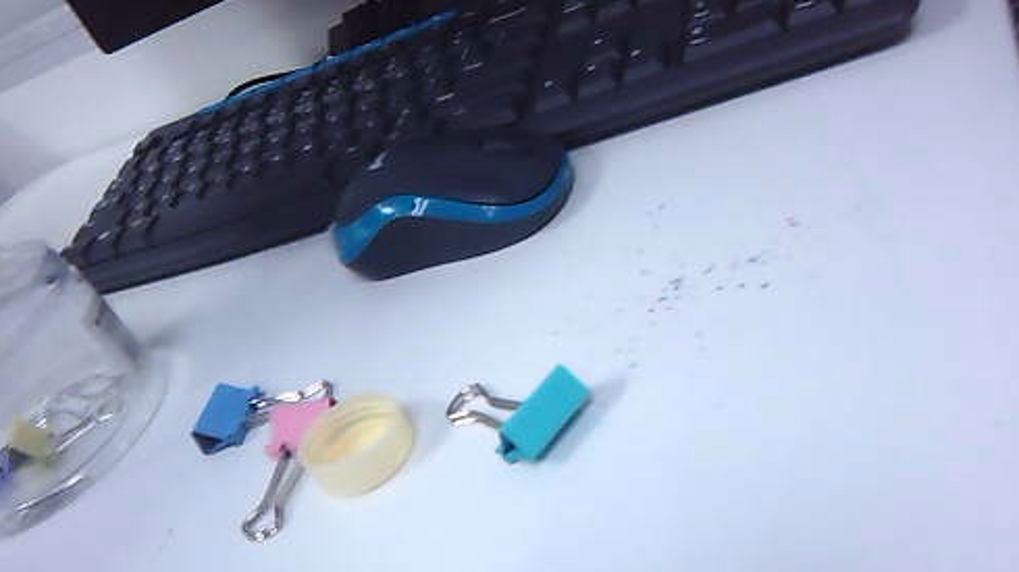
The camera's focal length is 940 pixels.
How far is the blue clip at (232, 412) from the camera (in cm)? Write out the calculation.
Actual size: about 2.5 cm
Opposite edges: (211, 452), (245, 390)
Size in pixels = sqrt((245 - 211)^2 + (452 - 390)^2) = 71 px
Distance from the camera = focal length * actual size / size in pixels = 940 * 2.5 / 71 = 33.1 cm
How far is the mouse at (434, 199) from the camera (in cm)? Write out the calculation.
Actual size: about 9.2 cm
Opposite edges: (334, 225), (568, 165)
Size in pixels = sqrt((568 - 334)^2 + (225 - 165)^2) = 242 px
Distance from the camera = focal length * actual size / size in pixels = 940 * 9.2 / 242 = 35.7 cm
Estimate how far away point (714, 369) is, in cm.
24.6
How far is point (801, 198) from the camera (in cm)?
28.7
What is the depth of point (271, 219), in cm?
44.1
